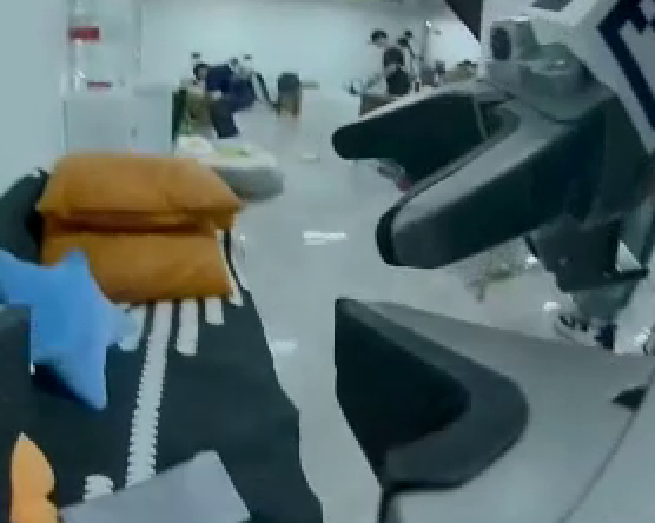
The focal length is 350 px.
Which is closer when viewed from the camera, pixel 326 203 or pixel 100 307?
pixel 100 307

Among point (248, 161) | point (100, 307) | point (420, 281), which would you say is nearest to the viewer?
point (100, 307)

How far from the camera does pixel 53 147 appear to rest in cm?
102.2

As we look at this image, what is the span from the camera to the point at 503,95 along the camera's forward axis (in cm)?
19.1

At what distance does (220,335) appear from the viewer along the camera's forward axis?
2.983 ft

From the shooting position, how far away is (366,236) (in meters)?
2.560

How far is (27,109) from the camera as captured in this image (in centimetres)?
74.5

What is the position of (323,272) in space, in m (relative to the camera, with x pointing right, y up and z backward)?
(-0.018, -0.059, -2.110)

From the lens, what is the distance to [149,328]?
2.772 ft

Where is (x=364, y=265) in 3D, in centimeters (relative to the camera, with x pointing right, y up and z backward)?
(21.1, -2.2, -224.7)

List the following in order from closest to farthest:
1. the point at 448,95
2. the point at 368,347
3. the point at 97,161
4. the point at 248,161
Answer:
the point at 368,347, the point at 448,95, the point at 97,161, the point at 248,161

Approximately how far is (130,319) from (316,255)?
149.0cm

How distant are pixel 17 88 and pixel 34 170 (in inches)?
11.08

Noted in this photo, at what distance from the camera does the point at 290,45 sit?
15.261ft

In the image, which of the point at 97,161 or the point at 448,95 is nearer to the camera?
the point at 448,95

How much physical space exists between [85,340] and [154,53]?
4717 millimetres

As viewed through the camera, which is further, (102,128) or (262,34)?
(262,34)

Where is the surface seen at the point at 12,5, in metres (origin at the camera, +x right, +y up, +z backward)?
(-0.800, 0.641, -0.518)

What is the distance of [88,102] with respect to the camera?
1132mm

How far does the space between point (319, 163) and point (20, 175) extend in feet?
10.524

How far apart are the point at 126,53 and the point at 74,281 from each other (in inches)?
43.48

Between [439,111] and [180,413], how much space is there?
717 millimetres

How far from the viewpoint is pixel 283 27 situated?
4.475 m
